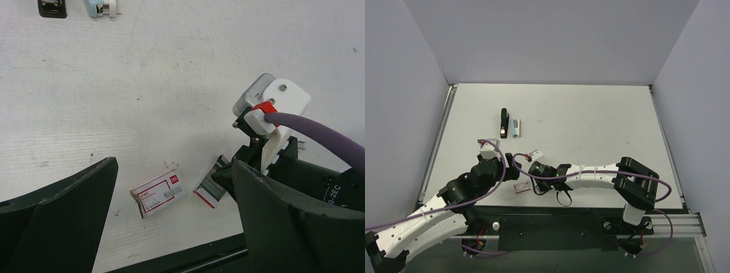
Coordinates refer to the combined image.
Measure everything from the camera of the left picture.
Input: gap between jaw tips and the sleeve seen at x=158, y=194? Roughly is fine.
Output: It's 0.15 metres.
